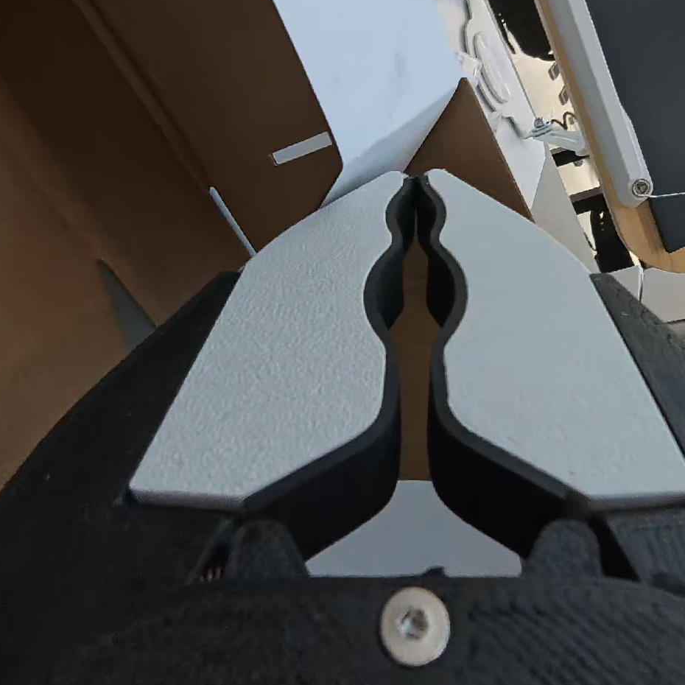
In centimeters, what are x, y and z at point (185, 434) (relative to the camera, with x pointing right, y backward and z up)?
(-1.8, -7.7, -0.9)

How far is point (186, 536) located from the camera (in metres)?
0.07

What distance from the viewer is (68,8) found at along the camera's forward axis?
169 millimetres

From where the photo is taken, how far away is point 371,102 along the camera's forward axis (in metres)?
0.11

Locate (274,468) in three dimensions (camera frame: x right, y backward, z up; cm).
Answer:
(-0.7, -7.2, -1.3)

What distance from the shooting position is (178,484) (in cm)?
7.2

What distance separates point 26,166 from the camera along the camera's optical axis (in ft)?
0.51

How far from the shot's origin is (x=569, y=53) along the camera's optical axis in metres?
0.31

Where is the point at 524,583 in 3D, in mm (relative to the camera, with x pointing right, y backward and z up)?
(17, -57, -20)

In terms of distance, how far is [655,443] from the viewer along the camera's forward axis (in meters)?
0.07

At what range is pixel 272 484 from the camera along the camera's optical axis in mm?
71

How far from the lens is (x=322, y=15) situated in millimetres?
100
